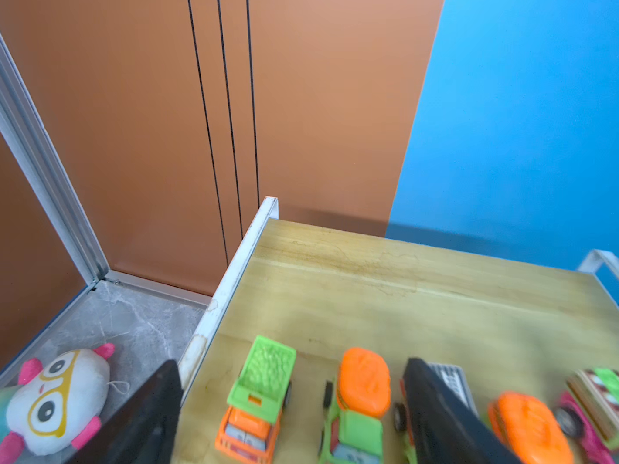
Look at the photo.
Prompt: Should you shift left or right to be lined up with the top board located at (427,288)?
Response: right

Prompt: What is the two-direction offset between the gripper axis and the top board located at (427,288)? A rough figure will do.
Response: right 0.11 m / down 0.07 m

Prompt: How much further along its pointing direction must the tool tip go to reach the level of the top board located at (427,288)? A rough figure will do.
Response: 0.12 m

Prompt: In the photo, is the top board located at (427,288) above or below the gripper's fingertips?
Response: above

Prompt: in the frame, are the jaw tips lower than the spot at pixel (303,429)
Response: no

